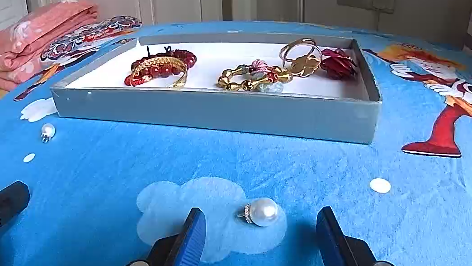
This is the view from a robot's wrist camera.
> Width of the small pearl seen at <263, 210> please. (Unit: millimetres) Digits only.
14
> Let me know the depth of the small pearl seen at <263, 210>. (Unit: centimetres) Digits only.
12.8
